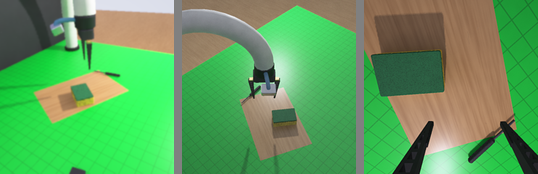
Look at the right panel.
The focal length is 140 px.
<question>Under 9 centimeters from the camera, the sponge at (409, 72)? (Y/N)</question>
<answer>N</answer>
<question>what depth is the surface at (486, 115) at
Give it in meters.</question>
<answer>0.259 meters</answer>
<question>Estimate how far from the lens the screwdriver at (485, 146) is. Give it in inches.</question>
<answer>10.5 inches</answer>
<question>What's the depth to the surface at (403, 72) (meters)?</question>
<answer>0.200 meters</answer>
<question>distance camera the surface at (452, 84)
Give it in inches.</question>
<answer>9.4 inches</answer>
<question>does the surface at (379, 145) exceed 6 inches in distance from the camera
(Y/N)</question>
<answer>Y</answer>
